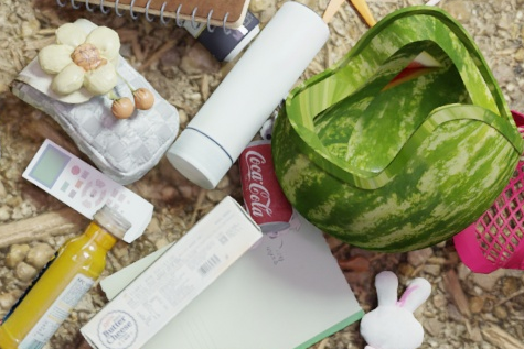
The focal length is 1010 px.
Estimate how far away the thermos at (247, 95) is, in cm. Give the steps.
Opposite edges: (314, 11), (184, 177)
Actual size across the view ≈ 23.4 cm
Size in pixels = √((314 - 184)² + (177 - 11)²) = 211 px
Distance from the camera = focal length · actual size / size in pixels = 1010 · 23.4 / 211 = 112.0 cm
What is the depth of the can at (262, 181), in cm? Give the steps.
Opposite edges: (247, 146), (277, 231)
Actual size across the view ≈ 10.1 cm
Size in pixels = √((277 - 247)² + (231 - 146)²) = 90 px
Distance from the camera = focal length · actual size / size in pixels = 1010 · 10.1 / 90 = 113.3 cm
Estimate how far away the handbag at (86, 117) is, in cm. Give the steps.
Opposite edges: (36, 56), (156, 163)
Actual size across the view ≈ 17.2 cm
Size in pixels = √((156 - 36)² + (163 - 56)²) = 161 px
Distance from the camera = focal length · actual size / size in pixels = 1010 · 17.2 / 161 = 107.9 cm
